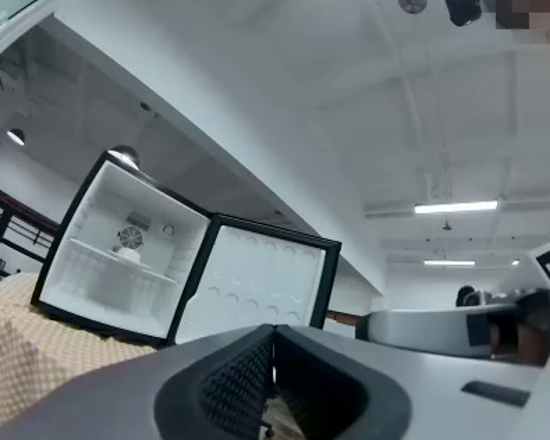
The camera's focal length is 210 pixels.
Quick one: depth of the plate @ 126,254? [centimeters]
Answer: Roughly 55 centimeters
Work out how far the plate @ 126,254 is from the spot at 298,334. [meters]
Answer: Roughly 0.65 meters
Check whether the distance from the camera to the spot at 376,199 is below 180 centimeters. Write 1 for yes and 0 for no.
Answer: 0
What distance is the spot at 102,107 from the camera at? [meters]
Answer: Roughly 2.07 meters
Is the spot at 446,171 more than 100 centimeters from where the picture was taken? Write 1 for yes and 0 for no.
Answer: 1
